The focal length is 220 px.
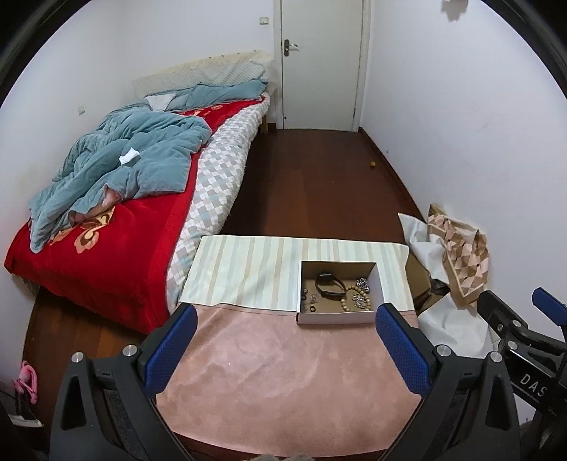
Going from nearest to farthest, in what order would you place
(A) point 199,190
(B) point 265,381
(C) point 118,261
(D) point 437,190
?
(B) point 265,381 < (C) point 118,261 < (A) point 199,190 < (D) point 437,190

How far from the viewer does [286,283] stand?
0.51 metres

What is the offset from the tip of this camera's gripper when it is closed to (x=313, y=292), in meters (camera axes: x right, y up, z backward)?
(0.066, -0.084, -0.360)

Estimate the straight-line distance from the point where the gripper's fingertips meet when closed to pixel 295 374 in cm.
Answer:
33.2

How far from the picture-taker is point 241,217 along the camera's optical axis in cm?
128.8

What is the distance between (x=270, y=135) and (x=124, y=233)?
193.9 centimetres

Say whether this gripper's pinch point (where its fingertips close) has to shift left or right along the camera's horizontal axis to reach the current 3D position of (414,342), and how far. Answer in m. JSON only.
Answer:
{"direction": "right", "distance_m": 0.056}

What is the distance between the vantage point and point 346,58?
5.047 feet

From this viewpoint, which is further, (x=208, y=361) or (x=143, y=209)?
(x=143, y=209)

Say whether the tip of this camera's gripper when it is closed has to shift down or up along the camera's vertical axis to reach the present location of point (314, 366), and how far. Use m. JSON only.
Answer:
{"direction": "down", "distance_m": 0.217}

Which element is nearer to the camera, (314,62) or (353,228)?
(353,228)

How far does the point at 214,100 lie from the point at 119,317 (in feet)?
5.66

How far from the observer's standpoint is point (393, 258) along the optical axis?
54.8 centimetres

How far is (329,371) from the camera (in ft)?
1.22

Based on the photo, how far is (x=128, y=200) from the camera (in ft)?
2.15

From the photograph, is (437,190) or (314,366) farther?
(437,190)

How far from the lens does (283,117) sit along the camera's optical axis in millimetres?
2110

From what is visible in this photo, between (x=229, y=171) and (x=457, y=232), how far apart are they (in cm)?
106.2

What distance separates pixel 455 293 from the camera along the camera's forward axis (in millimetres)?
668

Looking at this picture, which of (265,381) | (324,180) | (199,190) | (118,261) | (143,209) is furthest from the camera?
(324,180)

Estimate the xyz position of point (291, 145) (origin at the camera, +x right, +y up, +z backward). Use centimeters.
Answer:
(5.7, 90.7, -192.7)

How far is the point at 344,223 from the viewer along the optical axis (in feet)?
4.14

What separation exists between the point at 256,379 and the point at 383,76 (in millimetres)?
2170

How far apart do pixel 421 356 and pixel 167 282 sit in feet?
1.74

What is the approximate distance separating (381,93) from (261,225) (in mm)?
1594

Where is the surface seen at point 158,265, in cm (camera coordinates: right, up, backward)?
(-31.3, -6.1, -47.1)

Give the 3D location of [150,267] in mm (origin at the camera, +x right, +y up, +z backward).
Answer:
(-335, -66, -464)
